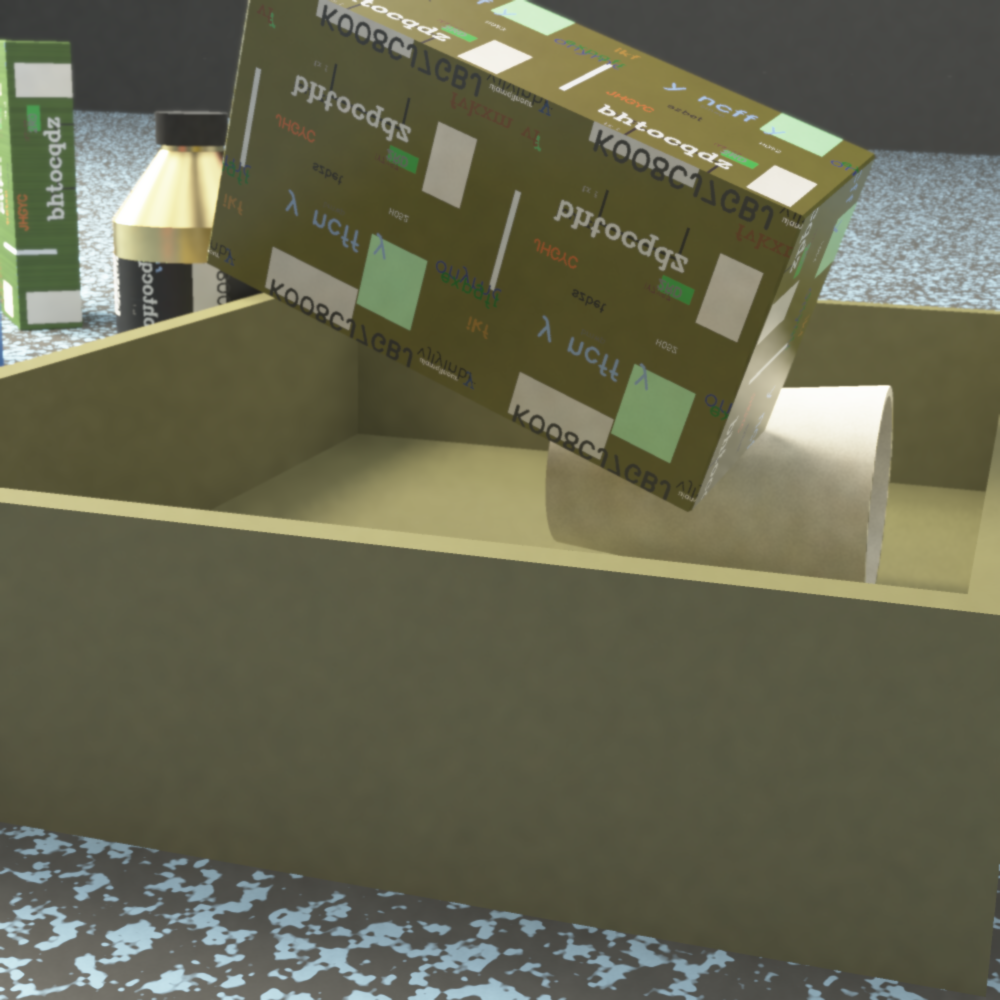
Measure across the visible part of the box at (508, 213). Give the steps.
True size ≈ 17.5 cm
Endpoints: (234, 94), (800, 341)
Size in pixels = √((800 - 234)² + (341 - 94)²) = 618 px
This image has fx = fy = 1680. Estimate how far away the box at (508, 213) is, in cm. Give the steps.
Distance = focal length × true size / size in pixels = 1680 × 17.5 / 618 = 47.6 cm
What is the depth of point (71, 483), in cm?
53.3
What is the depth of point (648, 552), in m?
0.53
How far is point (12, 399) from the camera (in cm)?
49.8
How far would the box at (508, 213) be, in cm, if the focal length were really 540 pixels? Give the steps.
Distance = focal length × true size / size in pixels = 540 × 17.5 / 618 = 15.3 cm
